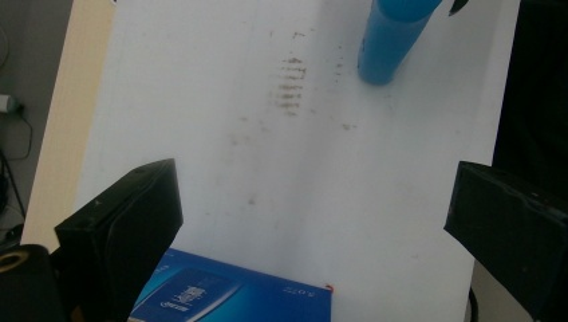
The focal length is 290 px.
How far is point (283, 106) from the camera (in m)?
0.354
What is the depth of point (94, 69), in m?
0.414
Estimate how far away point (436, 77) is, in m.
0.328
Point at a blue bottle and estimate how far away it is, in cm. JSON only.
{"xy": [399, 16], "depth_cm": 19.8}
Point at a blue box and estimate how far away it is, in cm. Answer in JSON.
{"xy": [201, 290], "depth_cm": 26.7}
